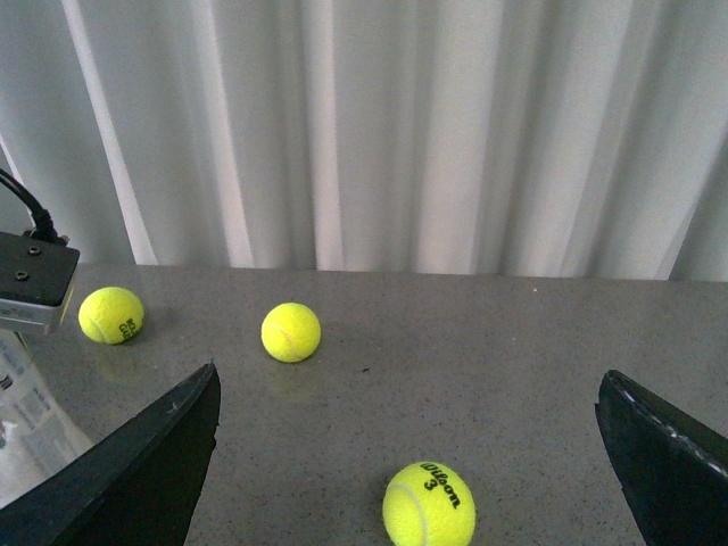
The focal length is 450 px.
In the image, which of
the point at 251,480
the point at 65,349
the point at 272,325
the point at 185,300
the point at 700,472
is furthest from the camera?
the point at 185,300

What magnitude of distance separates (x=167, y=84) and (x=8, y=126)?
227 millimetres

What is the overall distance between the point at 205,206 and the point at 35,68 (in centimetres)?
27.9

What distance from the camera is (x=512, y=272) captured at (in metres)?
0.757

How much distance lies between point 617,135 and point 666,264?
0.236m

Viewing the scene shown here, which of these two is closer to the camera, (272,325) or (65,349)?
(272,325)

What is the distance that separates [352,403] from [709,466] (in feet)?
1.405

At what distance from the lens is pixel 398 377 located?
0.517 m

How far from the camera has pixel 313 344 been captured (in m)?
0.528

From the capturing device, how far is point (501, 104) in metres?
0.605

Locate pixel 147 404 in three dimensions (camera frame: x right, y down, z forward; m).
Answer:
(-0.230, 0.133, 0.476)

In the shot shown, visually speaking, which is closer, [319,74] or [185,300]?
[319,74]

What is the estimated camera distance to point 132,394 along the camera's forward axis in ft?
1.606

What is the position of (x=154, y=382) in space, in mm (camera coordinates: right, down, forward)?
(-236, 117, 506)

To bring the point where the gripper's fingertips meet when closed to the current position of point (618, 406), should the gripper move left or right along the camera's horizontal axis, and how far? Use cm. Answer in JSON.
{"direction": "right", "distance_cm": 4.4}

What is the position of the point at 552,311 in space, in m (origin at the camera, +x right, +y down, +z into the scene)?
(0.268, 0.046, 0.644)

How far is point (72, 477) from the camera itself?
6.6 centimetres

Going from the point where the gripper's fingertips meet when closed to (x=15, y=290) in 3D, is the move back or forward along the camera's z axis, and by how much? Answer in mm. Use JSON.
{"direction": "forward", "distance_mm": 124}

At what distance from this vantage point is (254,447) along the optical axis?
0.429m

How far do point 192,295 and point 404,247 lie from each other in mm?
338

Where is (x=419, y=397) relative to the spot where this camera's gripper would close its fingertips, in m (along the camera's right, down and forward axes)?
(0.051, 0.106, 0.390)

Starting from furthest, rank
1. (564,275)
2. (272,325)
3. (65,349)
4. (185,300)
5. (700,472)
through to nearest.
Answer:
(564,275) > (185,300) > (65,349) > (272,325) > (700,472)

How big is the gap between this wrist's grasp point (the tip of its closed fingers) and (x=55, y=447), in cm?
28.8

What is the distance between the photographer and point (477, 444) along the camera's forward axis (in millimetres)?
436

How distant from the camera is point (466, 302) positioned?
26.08 inches

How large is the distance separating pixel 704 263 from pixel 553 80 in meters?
0.398

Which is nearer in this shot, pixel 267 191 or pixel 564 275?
pixel 267 191
